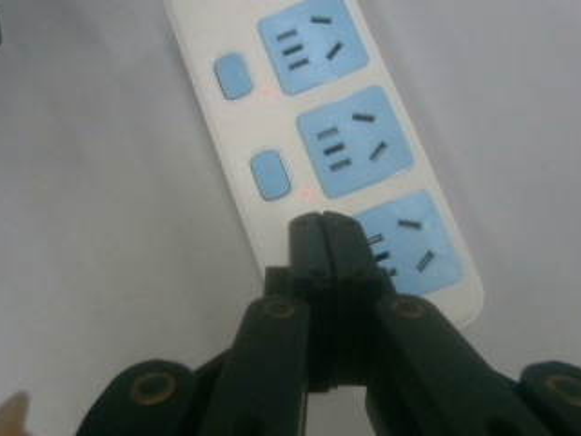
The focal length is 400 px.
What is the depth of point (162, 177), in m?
0.179
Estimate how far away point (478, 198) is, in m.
0.164
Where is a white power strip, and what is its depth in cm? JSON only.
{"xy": [320, 149], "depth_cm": 14.4}
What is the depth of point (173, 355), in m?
0.170
